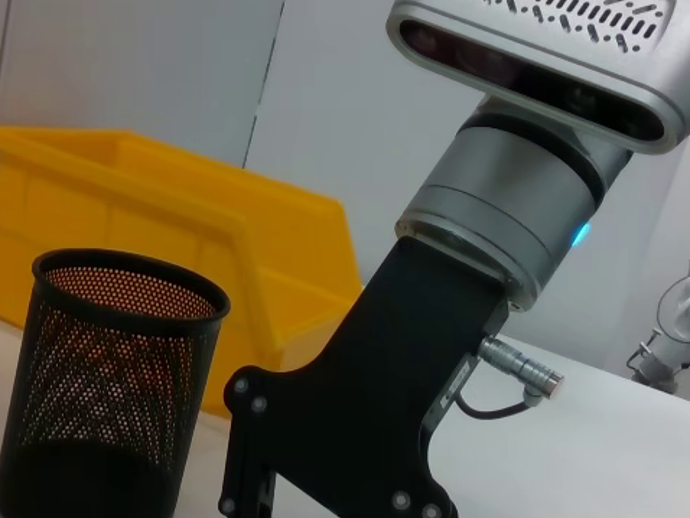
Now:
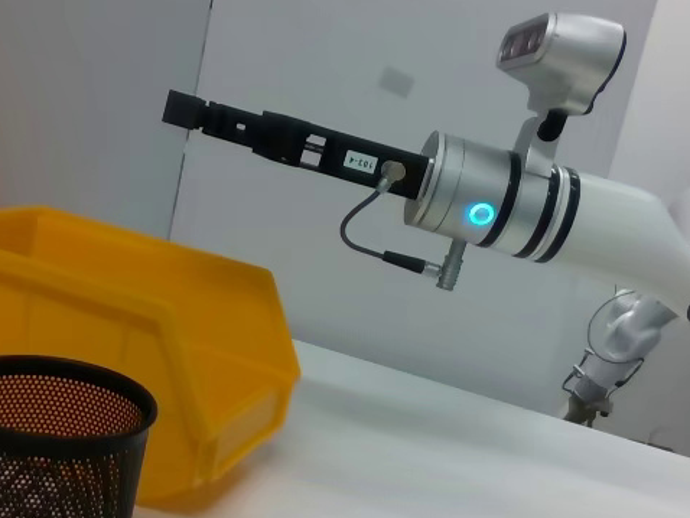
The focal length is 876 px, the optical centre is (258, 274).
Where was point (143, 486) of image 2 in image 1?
[211, 388]
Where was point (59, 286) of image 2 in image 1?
[141, 197]
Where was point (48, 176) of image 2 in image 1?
[131, 103]
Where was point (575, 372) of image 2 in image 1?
[641, 351]
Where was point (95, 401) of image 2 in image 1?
[172, 297]
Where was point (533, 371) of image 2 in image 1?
[597, 329]
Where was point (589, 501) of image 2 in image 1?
[644, 451]
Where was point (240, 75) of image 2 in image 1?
[321, 18]
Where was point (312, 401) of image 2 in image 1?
hidden
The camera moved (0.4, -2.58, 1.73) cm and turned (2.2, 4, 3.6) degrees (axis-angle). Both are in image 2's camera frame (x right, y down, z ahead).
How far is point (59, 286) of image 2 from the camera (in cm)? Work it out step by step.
Same point in image 1: (141, 197)
Lens distortion: small
With the camera's turn undone = (141, 197) rotated by (-2.2, -4, -3.6) degrees = (75, 240)
Shift in y = 240 - 286 = -46 px
Pixels from centre = 240 - 274 = -34 px
Depth = (focal length · move down - pixels from centre · move ahead) / shift = (876 · (-2.58) - (-34) · 1.73) / (-46) = (-2260.08 - (-58.82)) / (-46) = -2201.26 / (-46) = 47.9 cm
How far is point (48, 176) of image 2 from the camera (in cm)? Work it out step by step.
Same point in image 1: (131, 103)
Lens distortion: small
With the camera's turn undone = (131, 103) rotated by (-2.2, -4, -3.6) degrees = (59, 146)
Shift in y = 146 - 176 = -30 px
Pixels from centre = 146 - 274 = -128 px
Depth = (focal length · move down - pixels from centre · move ahead) / shift = (876 · (-2.58) - (-128) · 1.73) / (-30) = (-2260.08 - (-221.44)) / (-30) = -2038.64 / (-30) = 68.0 cm
